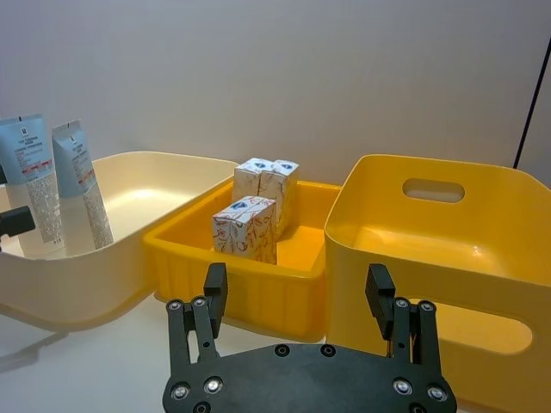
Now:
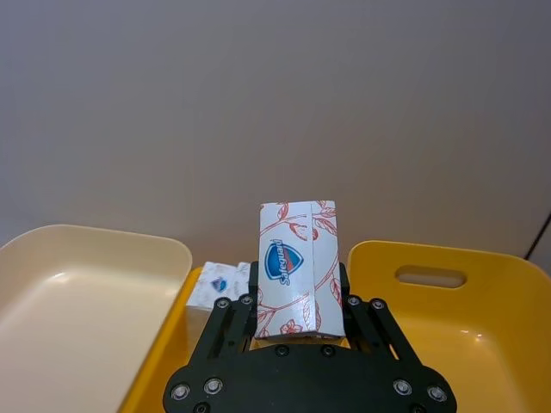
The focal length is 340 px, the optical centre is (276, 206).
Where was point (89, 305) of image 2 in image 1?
[160, 208]
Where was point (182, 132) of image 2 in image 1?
[248, 68]
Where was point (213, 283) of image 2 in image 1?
[255, 164]
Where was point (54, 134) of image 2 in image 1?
[162, 76]
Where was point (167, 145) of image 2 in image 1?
[236, 79]
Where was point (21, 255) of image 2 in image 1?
[120, 168]
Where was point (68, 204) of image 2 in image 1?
[159, 134]
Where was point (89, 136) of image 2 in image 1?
[185, 76]
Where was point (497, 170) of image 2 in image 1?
[474, 83]
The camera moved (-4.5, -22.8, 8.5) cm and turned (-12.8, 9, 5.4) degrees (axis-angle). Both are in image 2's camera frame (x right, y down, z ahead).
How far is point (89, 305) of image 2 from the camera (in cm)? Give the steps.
Match in image 1: (160, 208)
Lens distortion: small
Corrected for the turn = (160, 208) rotated by (12.8, -9, -5.4) degrees = (90, 143)
Parallax in y = 143 - 305 = -162 px
Pixels from centre = 143 - 206 = -63 px
Depth = (focal length * move down - pixels from centre * move ahead) / parallax = (340 * (-22.8) - (-63) * 8.5) / (-162) = (-7752 - (-535.5)) / (-162) = -7216.5 / (-162) = 44.5 cm
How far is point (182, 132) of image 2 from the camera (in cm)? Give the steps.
Match in image 1: (248, 68)
Lens distortion: small
Corrected for the turn = (248, 68) rotated by (12.8, -9, -5.4) degrees = (166, -31)
Parallax in y = -31 - 132 = -163 px
Pixels from centre = -31 - 206 = -237 px
Depth = (focal length * move down - pixels from centre * move ahead) / parallax = (340 * (-22.8) - (-237) * 8.5) / (-163) = (-7752 - (-2014.5)) / (-163) = -5737.5 / (-163) = 35.2 cm
